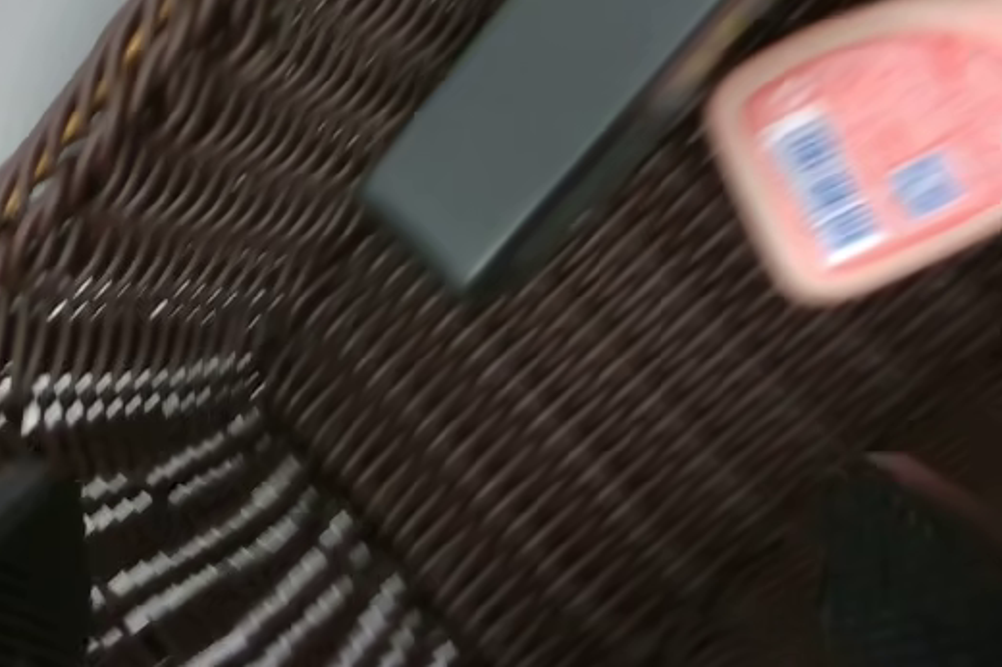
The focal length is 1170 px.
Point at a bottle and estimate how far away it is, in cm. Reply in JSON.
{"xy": [870, 137], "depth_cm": 23.2}
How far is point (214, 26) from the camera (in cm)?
22.7
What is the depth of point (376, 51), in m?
0.263
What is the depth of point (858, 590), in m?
0.106
